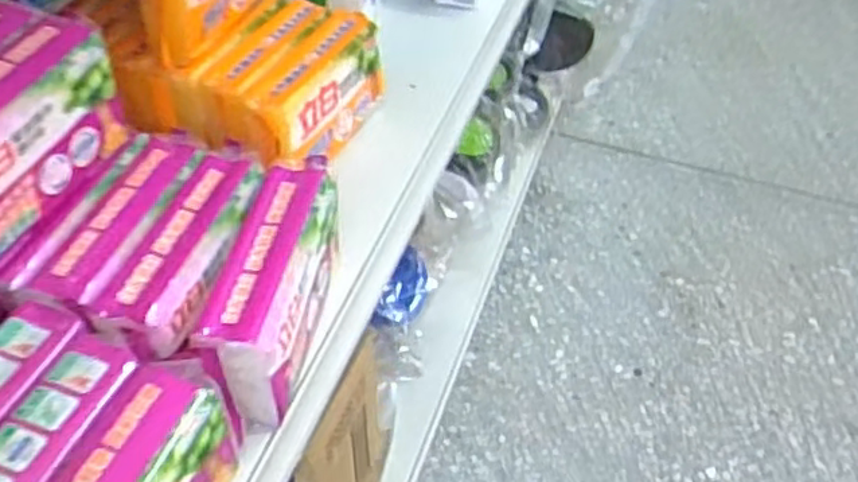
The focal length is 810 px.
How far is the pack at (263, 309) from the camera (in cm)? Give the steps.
Edge pixels: (324, 160), (237, 407)
Physical size ≈ 13.0 cm
Size in pixels = sqrt((324 - 237)^2 + (407 - 160)^2) = 262 px
Depth = focal length * physical size / size in pixels = 810 * 13.0 / 262 = 40.2 cm
